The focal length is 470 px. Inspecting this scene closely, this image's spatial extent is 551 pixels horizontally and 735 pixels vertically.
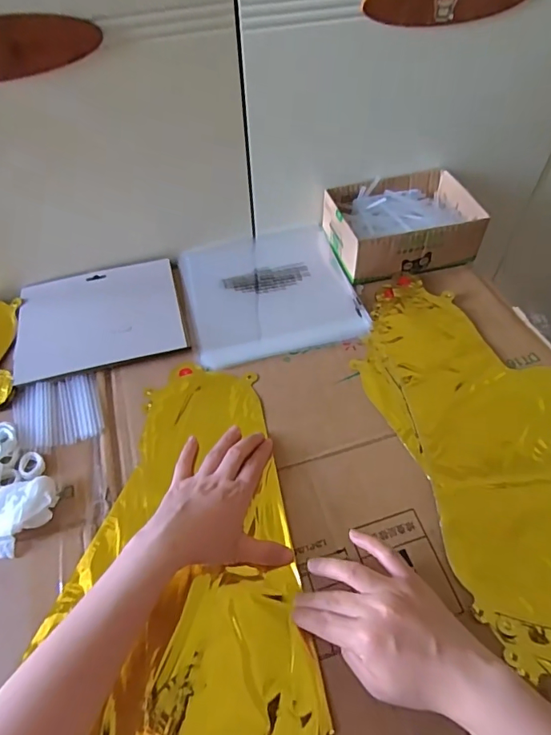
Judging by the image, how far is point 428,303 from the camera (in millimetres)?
586

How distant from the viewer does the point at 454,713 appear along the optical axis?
0.31 meters

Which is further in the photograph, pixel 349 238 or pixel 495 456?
pixel 349 238

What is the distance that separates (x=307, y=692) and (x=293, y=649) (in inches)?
1.17

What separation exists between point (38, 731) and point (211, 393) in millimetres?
309

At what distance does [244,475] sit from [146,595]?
0.13 meters

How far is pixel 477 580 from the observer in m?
0.40

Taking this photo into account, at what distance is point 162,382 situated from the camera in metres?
0.53

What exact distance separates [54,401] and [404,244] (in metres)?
0.45

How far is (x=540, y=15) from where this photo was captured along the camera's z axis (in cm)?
55.7

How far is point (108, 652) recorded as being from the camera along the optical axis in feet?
1.04

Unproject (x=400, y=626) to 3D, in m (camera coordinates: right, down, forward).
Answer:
(0.087, 0.180, 0.328)

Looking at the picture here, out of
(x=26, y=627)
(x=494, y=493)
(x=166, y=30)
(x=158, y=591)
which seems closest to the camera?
(x=158, y=591)

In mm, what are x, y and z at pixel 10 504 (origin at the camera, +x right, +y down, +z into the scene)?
(-242, 125, 430)

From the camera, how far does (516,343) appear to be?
551mm

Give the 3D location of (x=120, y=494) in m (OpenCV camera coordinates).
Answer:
(-0.148, 0.122, 0.449)

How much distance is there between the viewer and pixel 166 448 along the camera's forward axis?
47.3 centimetres

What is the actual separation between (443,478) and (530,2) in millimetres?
574

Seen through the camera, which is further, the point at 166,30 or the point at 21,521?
the point at 166,30

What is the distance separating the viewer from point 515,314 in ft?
1.91

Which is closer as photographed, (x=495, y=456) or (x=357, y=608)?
(x=357, y=608)

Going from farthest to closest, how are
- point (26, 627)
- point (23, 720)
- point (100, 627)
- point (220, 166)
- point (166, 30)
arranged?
point (220, 166), point (166, 30), point (26, 627), point (100, 627), point (23, 720)

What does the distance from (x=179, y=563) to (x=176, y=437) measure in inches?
5.70
